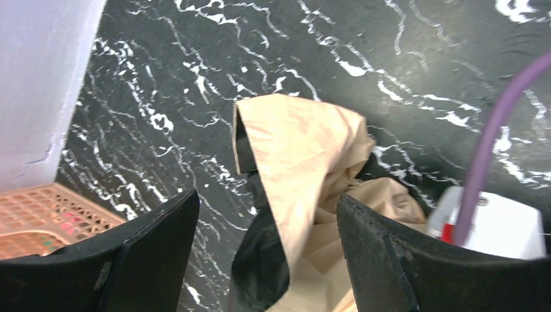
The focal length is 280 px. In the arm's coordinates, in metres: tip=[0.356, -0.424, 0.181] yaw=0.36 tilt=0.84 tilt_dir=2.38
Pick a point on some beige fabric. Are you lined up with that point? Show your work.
Beige fabric: pixel (312, 144)
Where the gripper would land if it went straight down: (334, 156)
Offset right in the picture ~ 0.016 m (measured in the arm's xy plane; from this camera angle, the point appears left of the landing spot)
Offset up in the picture ~ 0.023 m
Picture right, in the arm's axes = (cos(yaw), sin(yaw)) = (cos(0.36), sin(0.36)) = (0.936, 0.352)
Picture up, in the arm's axes = (-sin(yaw), cos(yaw)) = (-0.352, 0.936)
Move = offset right * picture right + offset up * picture up = 0.016 * (0.936, 0.352) + 0.023 * (-0.352, 0.936) = (0.007, 0.027) m
Target = tip + move = (0.356, -0.424) + (0.007, 0.027) = (0.363, -0.397) m
Distance to move = sqrt(0.007**2 + 0.027**2) = 0.028 m
Lined up (within 0.02 m)? 0.028 >= 0.02, so no
